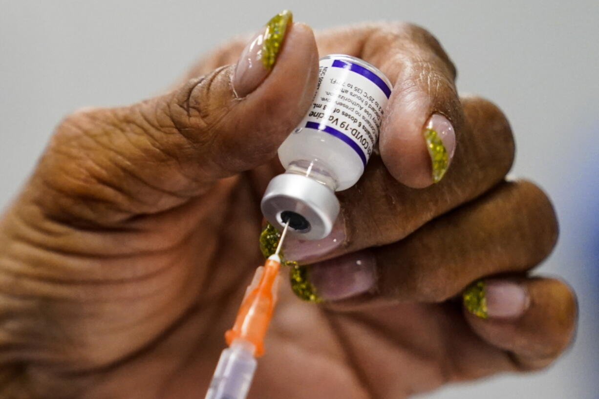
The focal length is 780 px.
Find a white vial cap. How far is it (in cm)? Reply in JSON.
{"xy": [300, 206], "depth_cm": 13.2}
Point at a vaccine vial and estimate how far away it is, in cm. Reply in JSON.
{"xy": [328, 147], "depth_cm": 13.4}
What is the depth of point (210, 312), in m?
0.201
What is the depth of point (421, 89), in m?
0.144
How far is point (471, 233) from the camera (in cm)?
17.6
